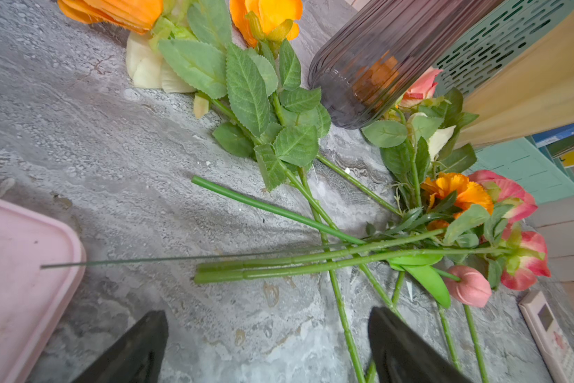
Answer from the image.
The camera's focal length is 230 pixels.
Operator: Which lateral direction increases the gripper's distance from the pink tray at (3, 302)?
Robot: right
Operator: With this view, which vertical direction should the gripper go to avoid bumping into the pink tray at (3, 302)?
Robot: down
